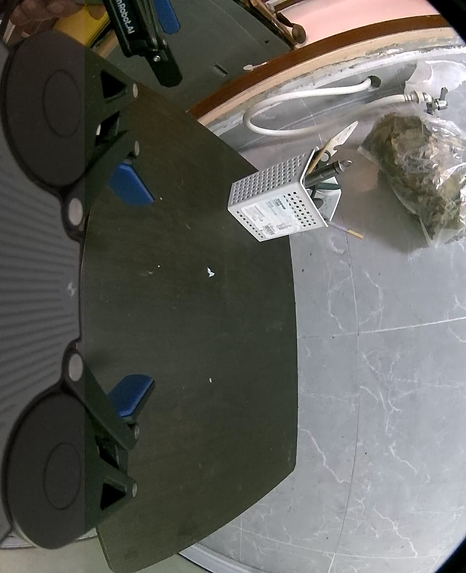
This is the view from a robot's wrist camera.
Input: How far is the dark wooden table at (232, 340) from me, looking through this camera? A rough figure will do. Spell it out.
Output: thirty-nine centimetres
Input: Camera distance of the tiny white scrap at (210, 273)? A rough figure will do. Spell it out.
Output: thirty-eight centimetres
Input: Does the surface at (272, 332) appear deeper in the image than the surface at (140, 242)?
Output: yes
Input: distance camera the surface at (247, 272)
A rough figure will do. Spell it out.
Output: forty-five centimetres
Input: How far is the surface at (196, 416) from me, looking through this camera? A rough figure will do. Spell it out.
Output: thirty-one centimetres
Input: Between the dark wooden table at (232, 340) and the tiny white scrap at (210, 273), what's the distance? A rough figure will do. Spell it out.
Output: eleven centimetres
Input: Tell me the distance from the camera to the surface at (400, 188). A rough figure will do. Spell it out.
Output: thirty-seven centimetres
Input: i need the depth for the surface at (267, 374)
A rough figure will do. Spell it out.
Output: forty-five centimetres
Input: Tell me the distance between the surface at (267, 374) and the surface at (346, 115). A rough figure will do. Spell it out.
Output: sixty-seven centimetres
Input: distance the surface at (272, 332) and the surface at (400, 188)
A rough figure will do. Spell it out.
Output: thirty-six centimetres
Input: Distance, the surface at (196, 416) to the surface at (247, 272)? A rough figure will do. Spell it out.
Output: twenty-five centimetres
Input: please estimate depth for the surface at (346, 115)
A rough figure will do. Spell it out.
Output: fifty-four centimetres
